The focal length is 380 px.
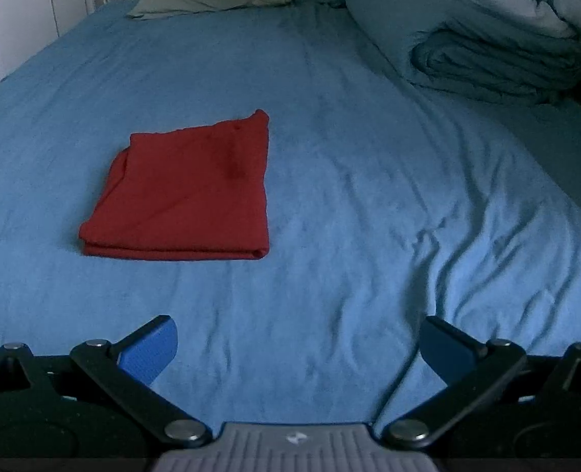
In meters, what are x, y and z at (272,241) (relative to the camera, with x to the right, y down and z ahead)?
(-0.020, 0.007, 0.435)

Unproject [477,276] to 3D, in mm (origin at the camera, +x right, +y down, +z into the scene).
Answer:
(224, 48, 420)

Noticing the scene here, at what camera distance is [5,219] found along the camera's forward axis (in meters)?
0.430

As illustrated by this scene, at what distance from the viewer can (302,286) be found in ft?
1.282

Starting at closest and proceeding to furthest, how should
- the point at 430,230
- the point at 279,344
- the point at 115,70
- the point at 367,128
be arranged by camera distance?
the point at 279,344 < the point at 430,230 < the point at 367,128 < the point at 115,70

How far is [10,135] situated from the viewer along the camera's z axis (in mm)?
638

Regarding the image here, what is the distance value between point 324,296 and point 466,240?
0.721 ft

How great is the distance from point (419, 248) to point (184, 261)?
0.274 m

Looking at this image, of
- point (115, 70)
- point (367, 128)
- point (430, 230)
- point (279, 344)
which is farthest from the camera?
point (115, 70)

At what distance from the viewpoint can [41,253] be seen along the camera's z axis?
1.288 ft

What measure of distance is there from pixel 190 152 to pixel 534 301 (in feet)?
1.681

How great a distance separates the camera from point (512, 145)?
2.168 feet

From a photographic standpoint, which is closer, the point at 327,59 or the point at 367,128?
the point at 367,128

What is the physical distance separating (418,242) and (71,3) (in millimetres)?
2009

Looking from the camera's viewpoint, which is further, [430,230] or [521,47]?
[521,47]

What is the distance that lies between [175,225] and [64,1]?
5.996 ft

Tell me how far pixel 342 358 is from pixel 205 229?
0.205 m

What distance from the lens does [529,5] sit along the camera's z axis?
0.669m

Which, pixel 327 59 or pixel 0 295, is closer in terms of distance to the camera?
pixel 0 295

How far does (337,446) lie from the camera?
0.182 ft

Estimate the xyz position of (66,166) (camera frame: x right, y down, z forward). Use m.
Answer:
(-0.363, -0.114, 0.539)

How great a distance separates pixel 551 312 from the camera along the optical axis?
0.383 meters

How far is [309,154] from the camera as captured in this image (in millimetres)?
593
